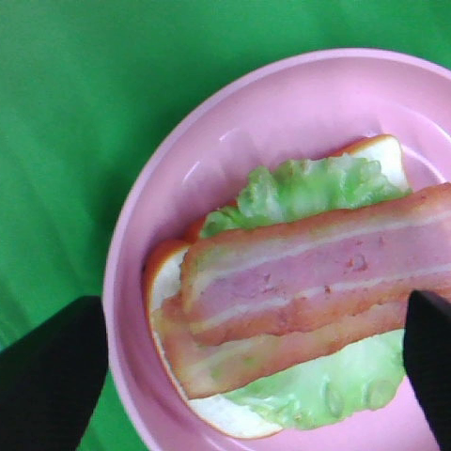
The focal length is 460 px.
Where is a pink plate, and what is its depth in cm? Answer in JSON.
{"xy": [303, 105], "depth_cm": 20.5}
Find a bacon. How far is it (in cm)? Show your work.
Location: (278, 279)
Opposite edges: (328, 211), (351, 314)
Size in the image = sqrt((351 - 328)**2 + (314 - 211)**2) = 106 px
Physical size ~ 4.3 cm
Distance from the camera = focal length * physical size / size in the image = 460 * 4.3 / 106 = 18.7 cm
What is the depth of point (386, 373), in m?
0.204
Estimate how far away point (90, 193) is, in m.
0.199
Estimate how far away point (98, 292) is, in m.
0.201
